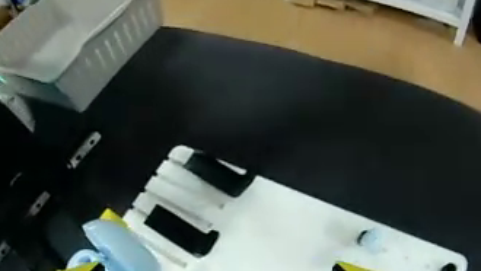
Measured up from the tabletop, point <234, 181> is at twenty-four millimetres.
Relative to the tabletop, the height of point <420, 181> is zero millimetres.
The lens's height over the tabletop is two hundred forty-six millimetres.
